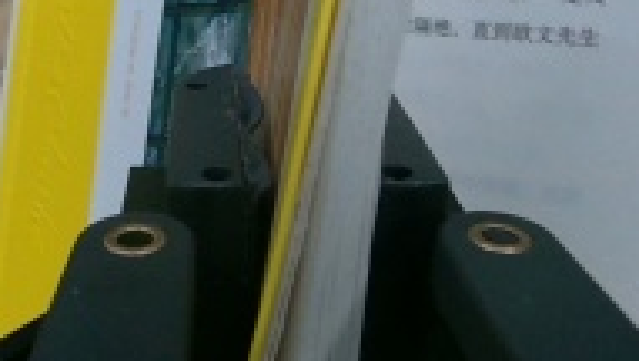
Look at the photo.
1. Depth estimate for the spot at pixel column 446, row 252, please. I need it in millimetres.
79 millimetres, roughly.
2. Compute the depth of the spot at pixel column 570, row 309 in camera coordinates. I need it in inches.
That's 2.7 inches.
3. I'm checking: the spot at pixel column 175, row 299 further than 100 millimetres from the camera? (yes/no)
No.
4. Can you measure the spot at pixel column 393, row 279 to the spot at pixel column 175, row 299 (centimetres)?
2.9 centimetres or so.
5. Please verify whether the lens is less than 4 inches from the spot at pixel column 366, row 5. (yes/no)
Yes.
